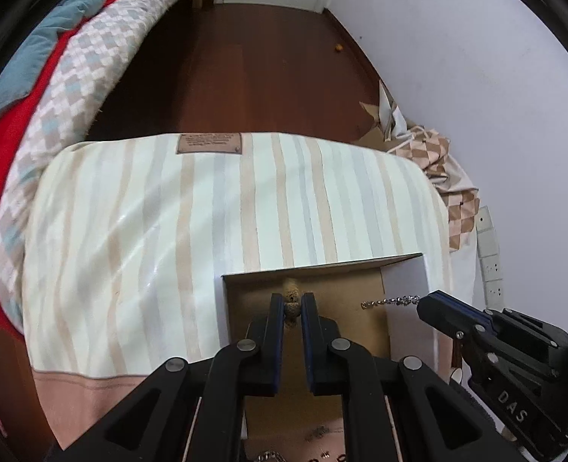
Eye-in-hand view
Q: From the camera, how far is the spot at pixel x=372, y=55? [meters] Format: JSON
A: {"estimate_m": 1.033}
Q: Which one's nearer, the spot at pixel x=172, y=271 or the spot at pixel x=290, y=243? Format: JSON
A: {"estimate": "spot at pixel x=172, y=271"}
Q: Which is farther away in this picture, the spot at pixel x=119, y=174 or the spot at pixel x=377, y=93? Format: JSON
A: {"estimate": "spot at pixel x=377, y=93"}
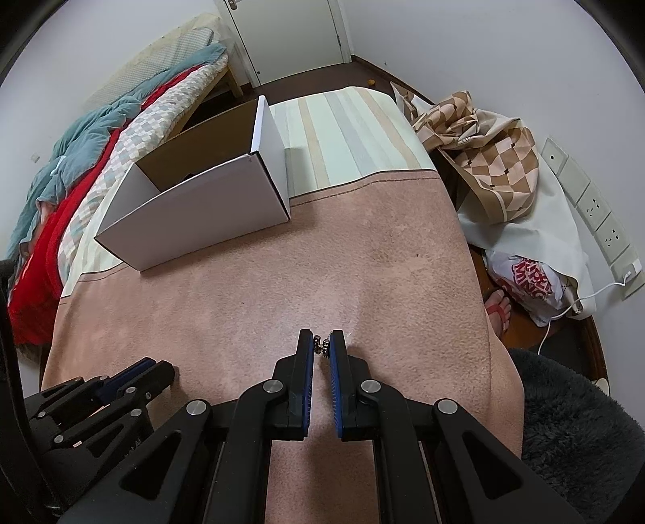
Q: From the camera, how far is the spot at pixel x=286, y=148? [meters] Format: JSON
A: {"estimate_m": 0.254}
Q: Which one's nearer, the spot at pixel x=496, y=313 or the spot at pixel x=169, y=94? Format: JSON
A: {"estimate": "spot at pixel x=496, y=313"}
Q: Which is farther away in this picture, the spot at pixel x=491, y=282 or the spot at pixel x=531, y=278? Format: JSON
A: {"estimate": "spot at pixel x=491, y=282"}
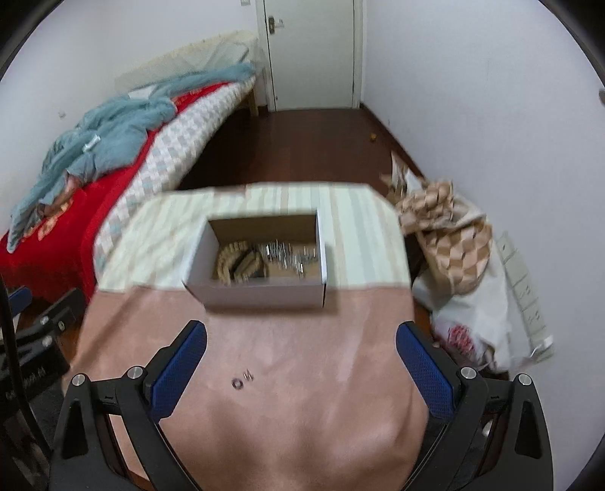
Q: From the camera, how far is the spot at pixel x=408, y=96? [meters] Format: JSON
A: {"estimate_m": 1.073}
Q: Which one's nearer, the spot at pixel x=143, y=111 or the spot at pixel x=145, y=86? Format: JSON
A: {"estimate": "spot at pixel x=143, y=111"}
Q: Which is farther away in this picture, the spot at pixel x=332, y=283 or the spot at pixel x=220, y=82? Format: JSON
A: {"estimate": "spot at pixel x=220, y=82"}
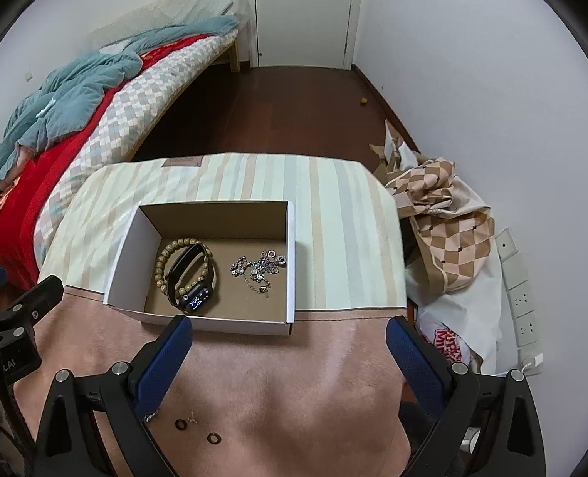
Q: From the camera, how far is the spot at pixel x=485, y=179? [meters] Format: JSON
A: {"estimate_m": 0.596}
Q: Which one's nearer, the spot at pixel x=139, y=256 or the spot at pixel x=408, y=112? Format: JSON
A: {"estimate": "spot at pixel x=139, y=256"}
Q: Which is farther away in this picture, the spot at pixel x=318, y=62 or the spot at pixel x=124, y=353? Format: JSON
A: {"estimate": "spot at pixel x=318, y=62"}
